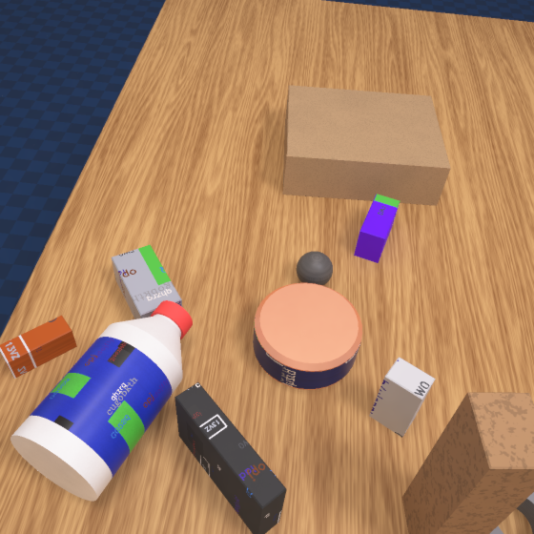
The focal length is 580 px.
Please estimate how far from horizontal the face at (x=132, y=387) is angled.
37°.
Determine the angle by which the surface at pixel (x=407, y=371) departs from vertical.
90°.
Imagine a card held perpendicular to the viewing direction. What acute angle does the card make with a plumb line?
48°.
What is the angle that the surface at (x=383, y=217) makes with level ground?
0°.
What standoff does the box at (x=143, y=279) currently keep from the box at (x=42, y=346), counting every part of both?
0.050 metres.
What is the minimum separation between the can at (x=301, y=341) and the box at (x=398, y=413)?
0.031 metres.
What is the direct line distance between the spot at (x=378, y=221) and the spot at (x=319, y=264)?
0.078 metres.
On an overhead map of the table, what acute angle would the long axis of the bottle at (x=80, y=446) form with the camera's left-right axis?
63°.
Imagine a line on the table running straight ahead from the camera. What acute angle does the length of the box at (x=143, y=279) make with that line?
33°.
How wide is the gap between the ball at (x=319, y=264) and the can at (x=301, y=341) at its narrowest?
0.013 metres.
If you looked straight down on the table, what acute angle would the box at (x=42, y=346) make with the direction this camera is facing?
49°.
